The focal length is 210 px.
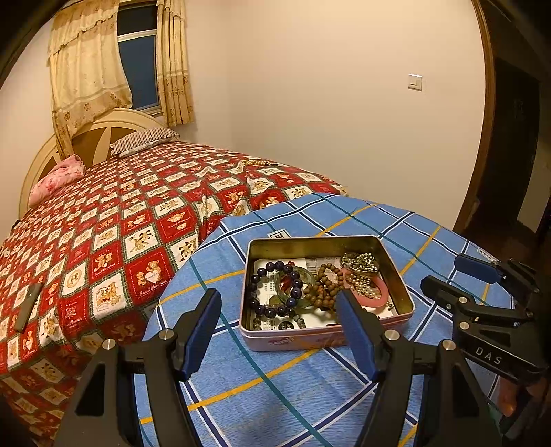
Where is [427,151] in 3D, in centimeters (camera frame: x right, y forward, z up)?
(87.3, 93.0, 49.9)

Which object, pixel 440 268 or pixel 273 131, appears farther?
pixel 273 131

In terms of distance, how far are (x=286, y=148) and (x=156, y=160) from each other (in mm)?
1099

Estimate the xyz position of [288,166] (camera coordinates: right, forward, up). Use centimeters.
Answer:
(4.2, 76.5, 26.4)

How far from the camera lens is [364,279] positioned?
27.5cm

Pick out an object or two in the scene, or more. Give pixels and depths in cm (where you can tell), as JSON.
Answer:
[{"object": "red patterned cover", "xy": [120, 213], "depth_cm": 50.0}, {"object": "dark blue bead bracelet", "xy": [257, 300]}, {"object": "open pink tin", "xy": [296, 338], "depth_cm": 19.8}, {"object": "pink bangle", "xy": [376, 301]}, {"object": "blue cloth", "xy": [275, 389], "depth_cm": 17.7}]

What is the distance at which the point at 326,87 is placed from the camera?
1.18 metres

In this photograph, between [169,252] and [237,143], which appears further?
[237,143]

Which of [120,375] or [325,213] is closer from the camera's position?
[120,375]

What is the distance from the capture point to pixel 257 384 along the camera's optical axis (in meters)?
0.18

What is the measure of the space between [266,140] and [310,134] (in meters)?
0.54

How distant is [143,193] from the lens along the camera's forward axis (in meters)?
0.63

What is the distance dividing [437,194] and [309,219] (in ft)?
3.61

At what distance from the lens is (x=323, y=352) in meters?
0.21

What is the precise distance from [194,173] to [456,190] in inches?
53.71

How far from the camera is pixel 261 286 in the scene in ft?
0.95

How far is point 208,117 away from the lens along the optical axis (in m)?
2.04

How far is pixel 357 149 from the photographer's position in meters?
1.27
